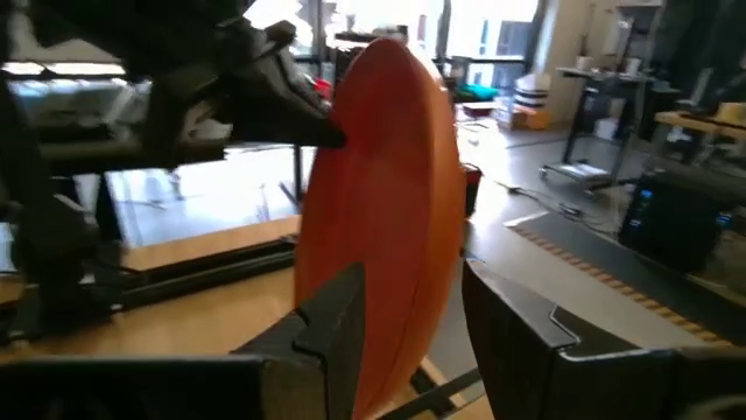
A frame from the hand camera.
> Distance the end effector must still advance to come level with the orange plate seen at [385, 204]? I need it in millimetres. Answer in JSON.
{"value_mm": 121}
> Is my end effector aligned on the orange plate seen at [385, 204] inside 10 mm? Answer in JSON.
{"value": false}
